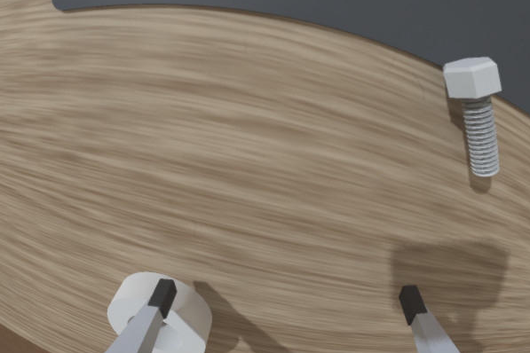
[request] What forward distance along the gripper's pointing direction separates the fingertips from the point at 404,250 in cm? Just the number.
[reply] 1.5
[request] To line the hand up with the roll of tape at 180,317, how far left or right, and how far up or down in cm?
[reply] left: 5.0; down: 1.5
[request] what sideways move puts the gripper in line with the bolt in cm?
[reply] right: 6.3
[request] How far am I from the point at 338,32, measured at the fingertips in cm? Just the number.
[reply] 10.3
[request] How far away does the bolt sit from the point where this was shot in cm? Just the number.
[reply] 7.7
[request] Are you pointing at the point at 404,250 closely enough that the miss is under 4 cm?
[reply] no
